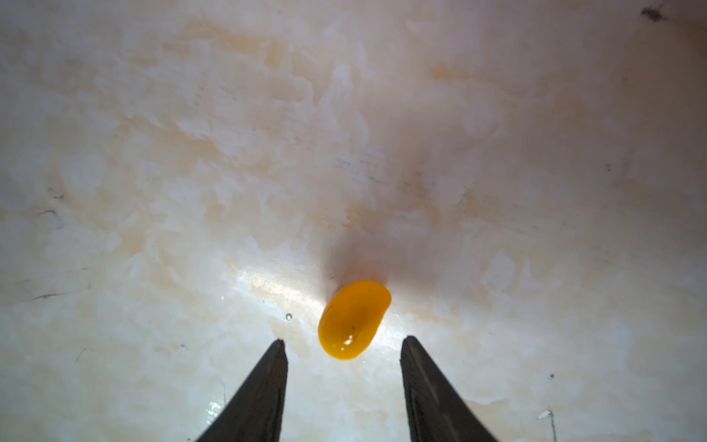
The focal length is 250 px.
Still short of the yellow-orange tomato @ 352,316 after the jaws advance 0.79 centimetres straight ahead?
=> Yep.
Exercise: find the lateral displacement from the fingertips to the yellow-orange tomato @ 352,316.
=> Right 0.2 centimetres.
